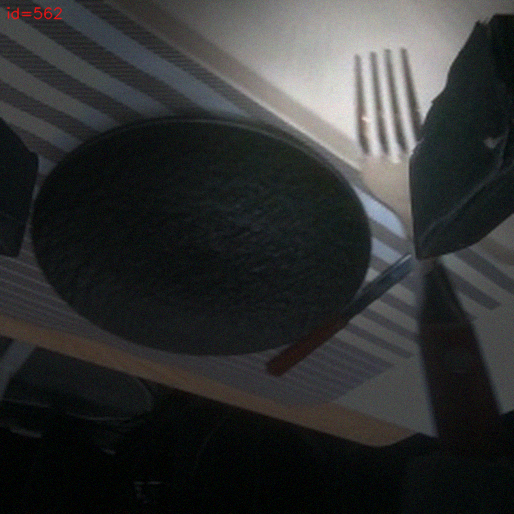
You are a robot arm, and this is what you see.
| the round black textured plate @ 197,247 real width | 200 mm |
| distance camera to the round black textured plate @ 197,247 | 303 mm |
